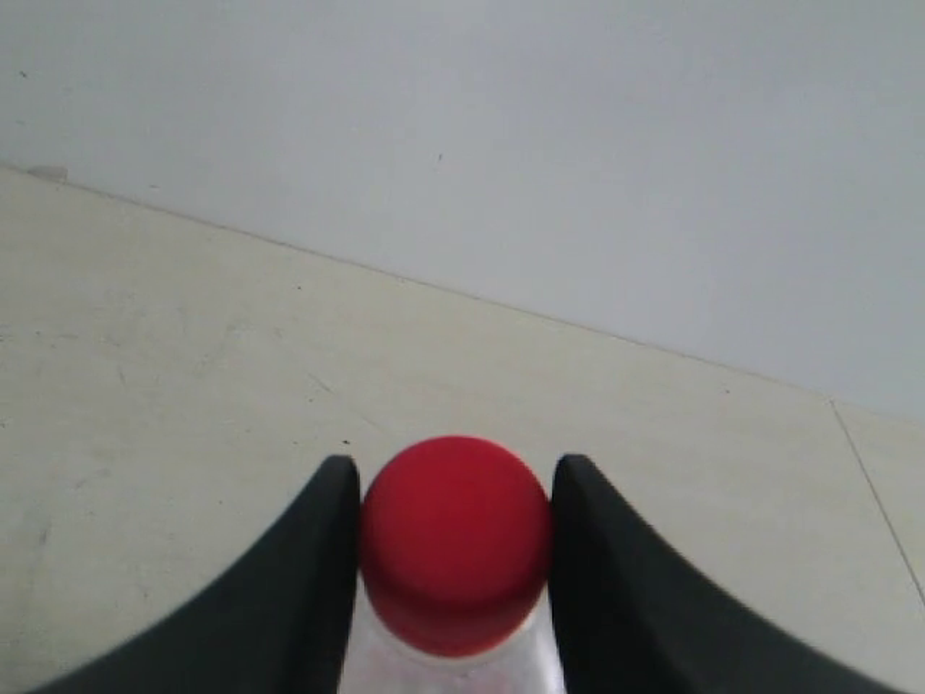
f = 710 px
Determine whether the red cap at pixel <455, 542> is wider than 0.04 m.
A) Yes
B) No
B
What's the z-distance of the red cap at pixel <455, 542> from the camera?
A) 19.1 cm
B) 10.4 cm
B
